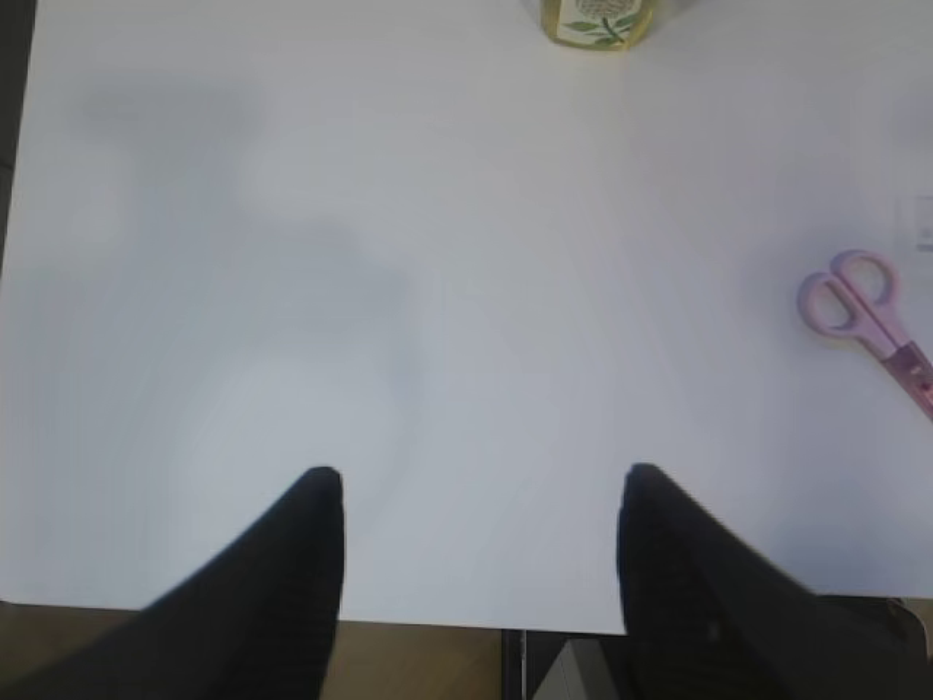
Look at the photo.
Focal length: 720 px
For the bottle @ (601, 25) to end up at the pink scissors @ (872, 324), does it shift right or left?
Answer: Right.
If the gripper travels 40 centimeters the way it's pointing, do its fingertips pass the point level with the pink scissors @ (872, 324)?
Answer: Yep.
In which vertical direction within the image would the gripper move toward the bottle @ (601, 25)?
Answer: Up.
Down or up in the picture: which way must the pink scissors @ (872, 324) go to end up at the bottle @ (601, 25)?
Answer: Up.
